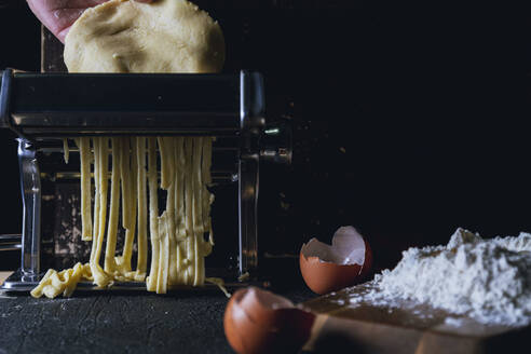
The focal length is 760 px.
How much jaw opening does the brown egg @ (336, 261) require? Answer in cm. Leave out the unit. Answer: 4.0
Set the gripper width for the fresh fettuccine strand @ (153, 215): how wide is it? Answer in cm. Leave out the unit. Answer: 0.6
Distance from the fresh fettuccine strand @ (153, 215) to the brown egg @ (336, 261)? Answer in cm. Leave out the unit. Answer: 13.6
